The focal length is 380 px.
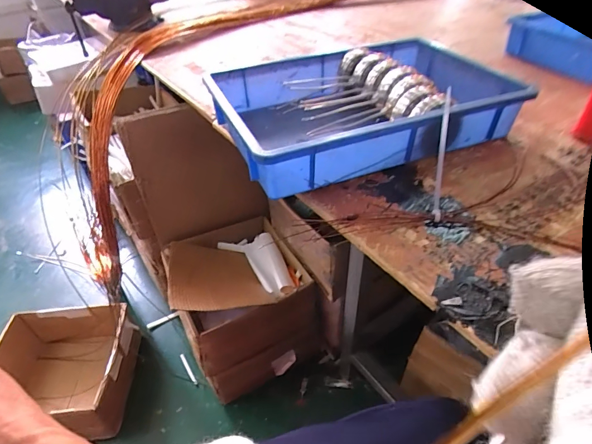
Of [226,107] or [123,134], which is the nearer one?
[226,107]

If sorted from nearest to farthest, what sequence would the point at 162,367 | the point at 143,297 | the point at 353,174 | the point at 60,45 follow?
1. the point at 353,174
2. the point at 162,367
3. the point at 143,297
4. the point at 60,45

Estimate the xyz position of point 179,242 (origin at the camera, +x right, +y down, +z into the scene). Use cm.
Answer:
(-32.7, 5.9, 105.9)

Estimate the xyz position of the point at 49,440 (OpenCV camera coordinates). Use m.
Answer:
(-0.151, 0.134, 0.231)

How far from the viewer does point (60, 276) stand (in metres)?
1.436

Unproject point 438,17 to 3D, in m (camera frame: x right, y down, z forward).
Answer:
(0.373, -0.537, 0.989)

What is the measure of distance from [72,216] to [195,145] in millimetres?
1056

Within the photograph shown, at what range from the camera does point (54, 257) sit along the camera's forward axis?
150.3cm

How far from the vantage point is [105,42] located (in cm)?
177.9

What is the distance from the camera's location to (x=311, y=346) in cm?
110.6

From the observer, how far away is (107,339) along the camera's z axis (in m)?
1.180

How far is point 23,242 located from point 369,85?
5.377ft

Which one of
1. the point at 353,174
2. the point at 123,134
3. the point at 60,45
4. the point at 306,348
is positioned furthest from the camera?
the point at 60,45

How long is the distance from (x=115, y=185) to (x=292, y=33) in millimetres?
622

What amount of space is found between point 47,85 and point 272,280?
4.461 feet

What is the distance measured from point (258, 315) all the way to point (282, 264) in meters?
0.194

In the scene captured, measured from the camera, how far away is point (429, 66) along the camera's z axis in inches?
26.15

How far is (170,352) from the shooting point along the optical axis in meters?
1.205

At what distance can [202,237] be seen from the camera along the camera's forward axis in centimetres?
108.6

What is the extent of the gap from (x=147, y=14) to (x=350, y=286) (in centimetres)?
99.9

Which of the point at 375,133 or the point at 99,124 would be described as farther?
the point at 99,124

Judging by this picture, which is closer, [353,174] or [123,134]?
[353,174]

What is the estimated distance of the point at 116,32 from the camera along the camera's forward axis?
3.642ft
